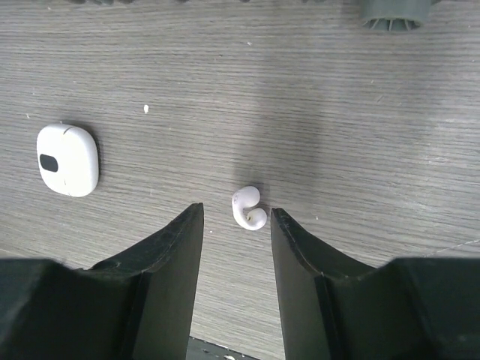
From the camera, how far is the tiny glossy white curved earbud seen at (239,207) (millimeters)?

I'd estimate 179 millimeters.

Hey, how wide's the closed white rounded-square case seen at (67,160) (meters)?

My estimate is 0.043 meters.

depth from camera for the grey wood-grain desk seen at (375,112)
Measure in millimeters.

Around 156 millimeters.

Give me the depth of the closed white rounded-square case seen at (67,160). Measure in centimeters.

Roughly 20.5 centimeters from the viewpoint.

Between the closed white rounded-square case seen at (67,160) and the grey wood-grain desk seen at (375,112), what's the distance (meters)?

Around 0.201 meters, point to point.

